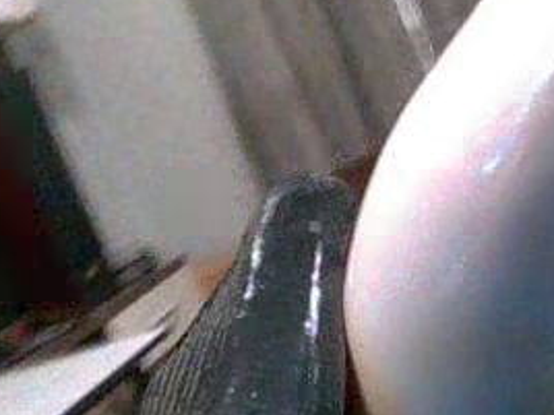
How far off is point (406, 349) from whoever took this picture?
2.5 inches.
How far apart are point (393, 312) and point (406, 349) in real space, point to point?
0.1 inches.
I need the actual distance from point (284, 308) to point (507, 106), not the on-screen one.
0.9 inches.
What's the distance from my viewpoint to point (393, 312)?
2.5 inches.
